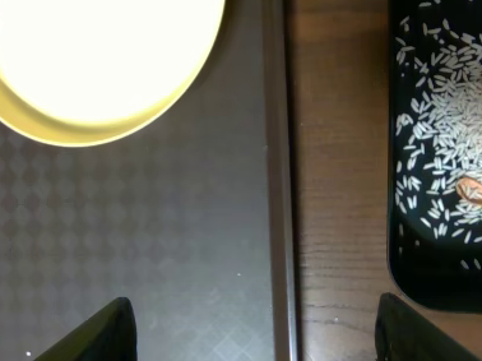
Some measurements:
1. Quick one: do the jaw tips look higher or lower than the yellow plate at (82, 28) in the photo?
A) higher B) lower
B
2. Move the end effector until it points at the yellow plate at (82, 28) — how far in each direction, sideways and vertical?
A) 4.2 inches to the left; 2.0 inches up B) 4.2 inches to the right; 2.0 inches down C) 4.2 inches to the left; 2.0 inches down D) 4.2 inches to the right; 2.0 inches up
A
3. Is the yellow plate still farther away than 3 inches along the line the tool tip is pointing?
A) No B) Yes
B
